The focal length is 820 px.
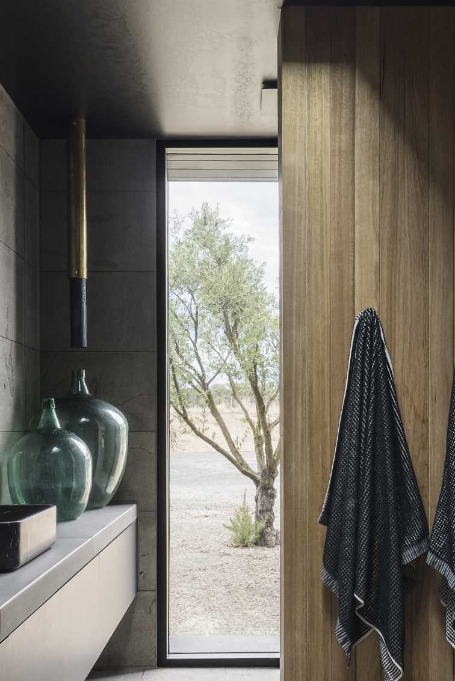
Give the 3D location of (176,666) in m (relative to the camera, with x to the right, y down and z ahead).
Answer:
(-0.23, 1.45, 3.49)

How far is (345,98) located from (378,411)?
98 cm

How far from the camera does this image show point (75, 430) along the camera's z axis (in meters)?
3.24

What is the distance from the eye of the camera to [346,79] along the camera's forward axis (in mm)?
2657

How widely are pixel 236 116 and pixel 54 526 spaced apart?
2.02 meters

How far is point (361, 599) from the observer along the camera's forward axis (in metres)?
2.36

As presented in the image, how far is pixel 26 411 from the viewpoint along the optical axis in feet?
11.1

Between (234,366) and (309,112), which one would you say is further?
(234,366)

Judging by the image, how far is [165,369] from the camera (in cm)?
368

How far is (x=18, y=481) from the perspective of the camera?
2.84 metres

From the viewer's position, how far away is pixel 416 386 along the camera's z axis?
2.52 m

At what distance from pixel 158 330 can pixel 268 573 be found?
1223 mm

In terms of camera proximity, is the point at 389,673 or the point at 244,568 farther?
the point at 244,568

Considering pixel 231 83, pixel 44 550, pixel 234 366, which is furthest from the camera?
pixel 234 366

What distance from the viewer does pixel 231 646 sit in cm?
361

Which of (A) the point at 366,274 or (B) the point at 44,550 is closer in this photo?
(B) the point at 44,550

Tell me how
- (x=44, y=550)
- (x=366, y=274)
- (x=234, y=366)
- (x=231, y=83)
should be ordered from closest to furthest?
(x=44, y=550), (x=366, y=274), (x=231, y=83), (x=234, y=366)

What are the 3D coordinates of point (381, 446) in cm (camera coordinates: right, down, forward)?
(47, 33, 248)

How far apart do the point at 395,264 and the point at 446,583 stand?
99 centimetres

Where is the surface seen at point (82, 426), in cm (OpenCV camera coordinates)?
(-57, 35, 324)

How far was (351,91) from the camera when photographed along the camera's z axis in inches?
104

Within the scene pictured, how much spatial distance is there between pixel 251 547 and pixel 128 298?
127cm

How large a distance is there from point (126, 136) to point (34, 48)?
0.89 meters
